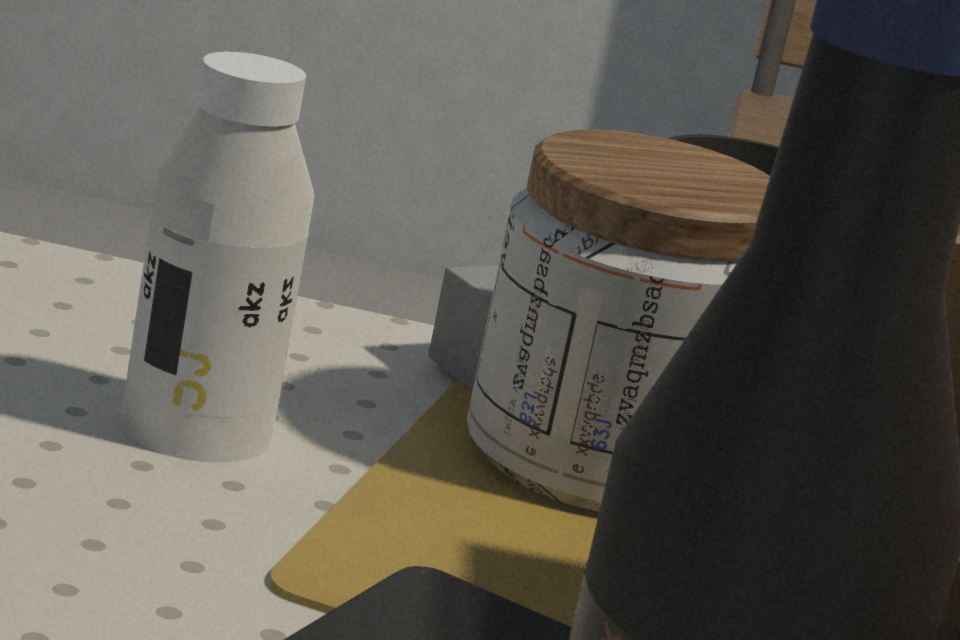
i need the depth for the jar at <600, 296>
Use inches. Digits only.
25.7
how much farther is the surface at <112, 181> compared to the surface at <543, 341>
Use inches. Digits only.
105.5
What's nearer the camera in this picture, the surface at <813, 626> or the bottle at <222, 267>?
surface at <813, 626>
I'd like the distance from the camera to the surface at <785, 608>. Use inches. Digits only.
13.7
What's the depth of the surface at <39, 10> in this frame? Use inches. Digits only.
129.0
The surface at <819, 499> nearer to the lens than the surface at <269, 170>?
yes
